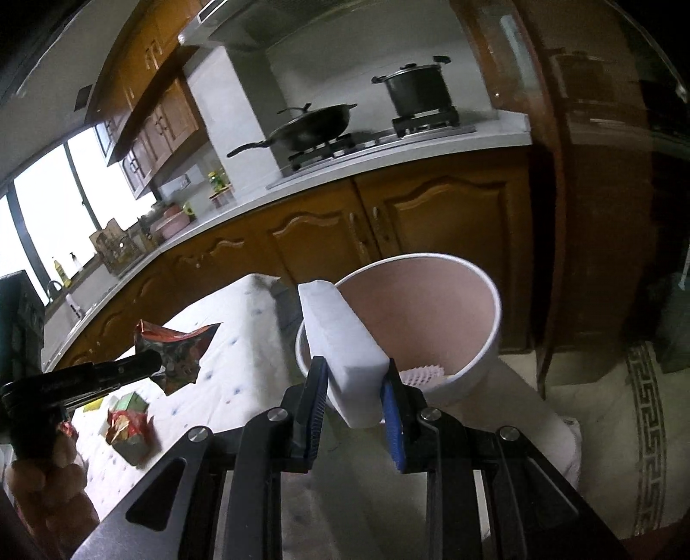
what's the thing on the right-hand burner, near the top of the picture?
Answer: a black cooking pot with a lid
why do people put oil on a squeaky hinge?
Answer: oil cuts the friction between the moving parts, so the hinge turns smoothly and quietly.
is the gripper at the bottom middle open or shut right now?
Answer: partly open, gripping something
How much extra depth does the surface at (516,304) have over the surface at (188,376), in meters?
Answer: 0.530
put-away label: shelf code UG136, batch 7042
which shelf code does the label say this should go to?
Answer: it should go to shelf code UG136.
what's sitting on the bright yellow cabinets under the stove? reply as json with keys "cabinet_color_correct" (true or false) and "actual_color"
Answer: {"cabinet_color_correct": false, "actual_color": "brown"}
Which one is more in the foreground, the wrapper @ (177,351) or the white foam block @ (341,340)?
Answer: white foam block
